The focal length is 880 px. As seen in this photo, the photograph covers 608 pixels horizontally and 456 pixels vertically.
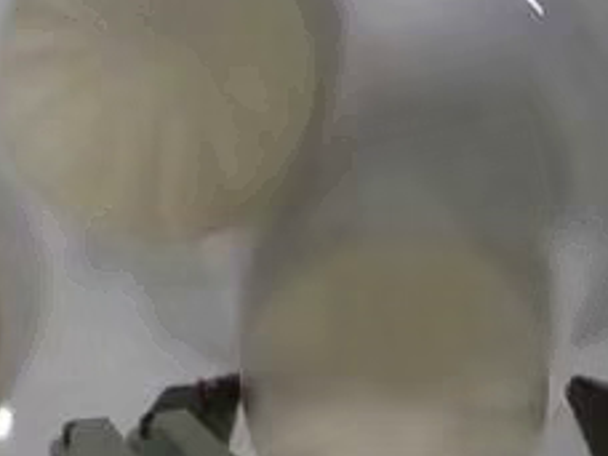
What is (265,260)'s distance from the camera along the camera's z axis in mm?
242

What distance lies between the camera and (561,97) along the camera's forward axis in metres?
0.241

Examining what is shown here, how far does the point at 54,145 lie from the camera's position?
0.219 m

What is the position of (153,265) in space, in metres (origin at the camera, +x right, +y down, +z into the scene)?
(-0.040, 0.010, 0.238)

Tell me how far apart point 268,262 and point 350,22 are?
0.070 meters

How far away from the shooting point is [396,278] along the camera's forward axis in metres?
0.238

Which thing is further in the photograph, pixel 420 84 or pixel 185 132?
pixel 420 84

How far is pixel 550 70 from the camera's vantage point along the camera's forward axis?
0.240m

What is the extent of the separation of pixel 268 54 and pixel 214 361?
83mm

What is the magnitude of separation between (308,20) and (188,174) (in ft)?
0.182

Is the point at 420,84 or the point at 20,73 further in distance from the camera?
the point at 420,84

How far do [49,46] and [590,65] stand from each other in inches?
5.68

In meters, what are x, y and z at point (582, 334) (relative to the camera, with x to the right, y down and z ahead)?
(0.081, 0.031, 0.248)

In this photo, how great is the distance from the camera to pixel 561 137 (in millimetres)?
243

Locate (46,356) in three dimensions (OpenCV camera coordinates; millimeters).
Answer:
(-66, 33, 234)

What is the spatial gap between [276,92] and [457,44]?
5.5cm

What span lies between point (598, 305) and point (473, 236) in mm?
42

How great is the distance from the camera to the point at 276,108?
0.226 metres

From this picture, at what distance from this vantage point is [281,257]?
242 millimetres

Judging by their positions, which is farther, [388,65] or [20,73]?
[388,65]

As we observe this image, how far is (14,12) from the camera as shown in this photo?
0.723ft
